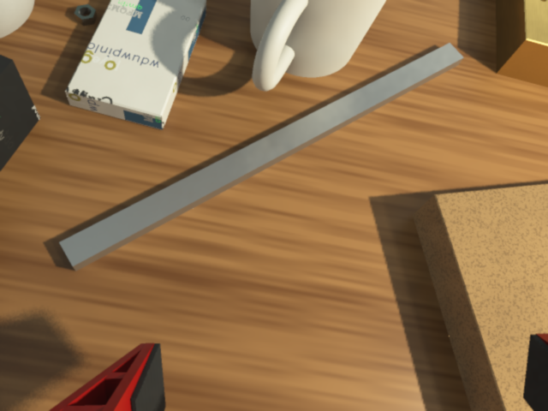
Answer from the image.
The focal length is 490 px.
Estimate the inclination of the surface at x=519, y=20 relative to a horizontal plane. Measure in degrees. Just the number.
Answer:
90
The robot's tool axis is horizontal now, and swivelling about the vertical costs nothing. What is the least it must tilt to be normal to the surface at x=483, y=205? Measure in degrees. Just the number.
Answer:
90
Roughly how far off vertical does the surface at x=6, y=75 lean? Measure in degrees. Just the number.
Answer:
1
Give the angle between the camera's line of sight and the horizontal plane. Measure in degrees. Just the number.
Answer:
64
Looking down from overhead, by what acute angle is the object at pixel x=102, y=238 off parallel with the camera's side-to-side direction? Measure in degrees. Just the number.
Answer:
35
